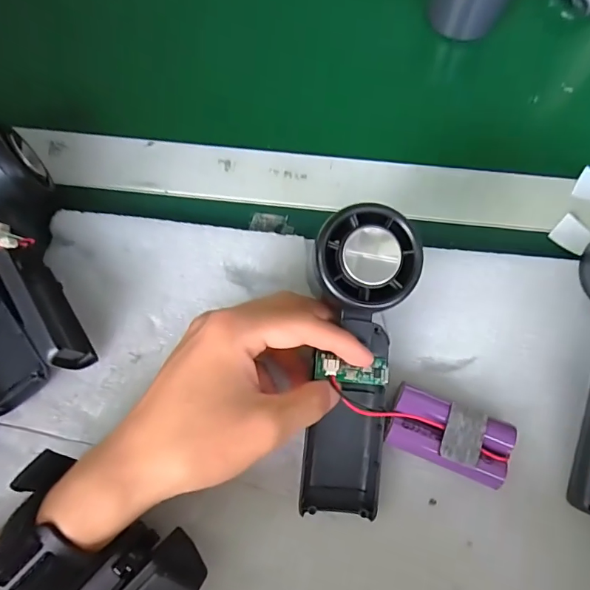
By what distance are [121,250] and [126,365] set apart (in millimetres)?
75

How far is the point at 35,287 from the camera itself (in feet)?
0.890

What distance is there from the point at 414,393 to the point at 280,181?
6.66 inches

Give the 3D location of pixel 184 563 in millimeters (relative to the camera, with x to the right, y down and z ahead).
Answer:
(-54, 132, 215)

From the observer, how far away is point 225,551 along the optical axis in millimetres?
244

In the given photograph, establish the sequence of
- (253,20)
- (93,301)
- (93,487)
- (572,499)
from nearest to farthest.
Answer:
(93,487) → (572,499) → (93,301) → (253,20)

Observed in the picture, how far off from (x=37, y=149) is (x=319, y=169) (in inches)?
7.79

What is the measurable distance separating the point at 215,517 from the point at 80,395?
0.350ft

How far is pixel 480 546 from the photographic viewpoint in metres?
0.239

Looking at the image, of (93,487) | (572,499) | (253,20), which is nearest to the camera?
(93,487)

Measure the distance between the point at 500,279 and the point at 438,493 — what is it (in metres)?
0.136

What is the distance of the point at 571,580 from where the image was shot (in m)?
0.236

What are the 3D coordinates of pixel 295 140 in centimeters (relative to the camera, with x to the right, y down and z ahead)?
(0.1, -20.8, 59.7)

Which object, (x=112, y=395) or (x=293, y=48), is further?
(x=293, y=48)

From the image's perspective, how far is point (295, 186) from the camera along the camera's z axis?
1.022ft

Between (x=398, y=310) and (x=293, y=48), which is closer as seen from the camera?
(x=398, y=310)

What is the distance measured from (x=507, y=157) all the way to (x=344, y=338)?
291 mm

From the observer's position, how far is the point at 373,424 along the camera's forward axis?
248 millimetres

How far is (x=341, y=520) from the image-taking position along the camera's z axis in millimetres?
246

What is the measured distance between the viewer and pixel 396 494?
9.66 inches

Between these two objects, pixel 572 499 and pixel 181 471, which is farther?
pixel 572 499

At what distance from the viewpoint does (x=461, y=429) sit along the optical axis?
237 millimetres

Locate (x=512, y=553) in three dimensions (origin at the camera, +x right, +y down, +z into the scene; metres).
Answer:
(0.119, 0.141, 0.239)
